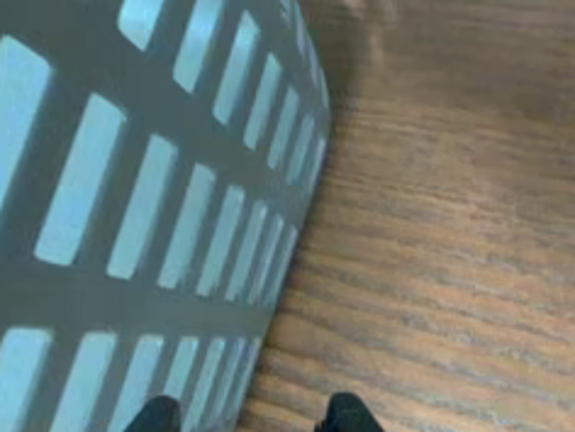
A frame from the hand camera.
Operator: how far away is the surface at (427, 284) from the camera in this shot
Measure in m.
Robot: The camera sees the surface at (427, 284) at a depth of 0.286 metres.
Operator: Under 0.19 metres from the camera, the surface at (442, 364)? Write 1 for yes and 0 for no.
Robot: 0
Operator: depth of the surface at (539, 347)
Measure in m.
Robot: In camera coordinates, the surface at (539, 347) has a depth of 0.271 metres.
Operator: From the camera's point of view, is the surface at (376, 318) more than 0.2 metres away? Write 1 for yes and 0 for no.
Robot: 1
